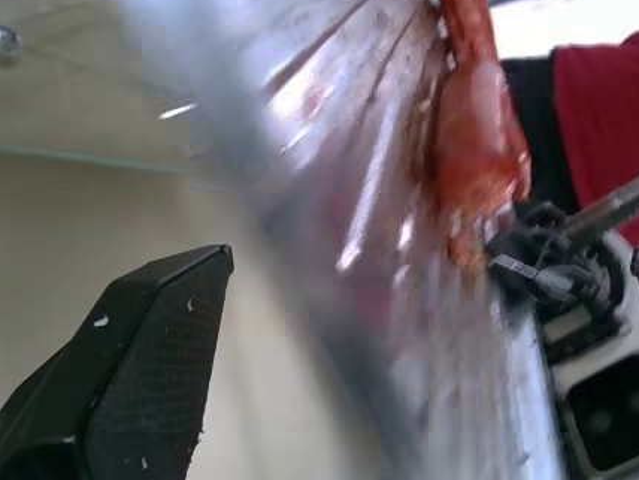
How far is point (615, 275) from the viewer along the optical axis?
0.227 metres

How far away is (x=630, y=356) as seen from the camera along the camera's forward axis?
8.37 inches

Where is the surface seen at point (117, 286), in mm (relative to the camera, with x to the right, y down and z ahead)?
(-27, 6, 81)

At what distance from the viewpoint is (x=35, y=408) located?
0.210ft

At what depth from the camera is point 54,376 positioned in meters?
0.067

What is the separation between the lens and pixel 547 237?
0.216 meters

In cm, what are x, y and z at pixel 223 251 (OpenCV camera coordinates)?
(-1.6, 0.2, 10.3)

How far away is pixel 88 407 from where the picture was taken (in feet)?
0.207

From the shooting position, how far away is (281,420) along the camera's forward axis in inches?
10.20

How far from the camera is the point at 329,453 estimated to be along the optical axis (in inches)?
11.70

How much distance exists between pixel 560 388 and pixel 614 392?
0.020 metres

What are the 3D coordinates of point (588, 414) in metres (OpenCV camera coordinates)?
(0.104, 0.068, 0.219)

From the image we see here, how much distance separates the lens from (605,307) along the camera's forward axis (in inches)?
8.79
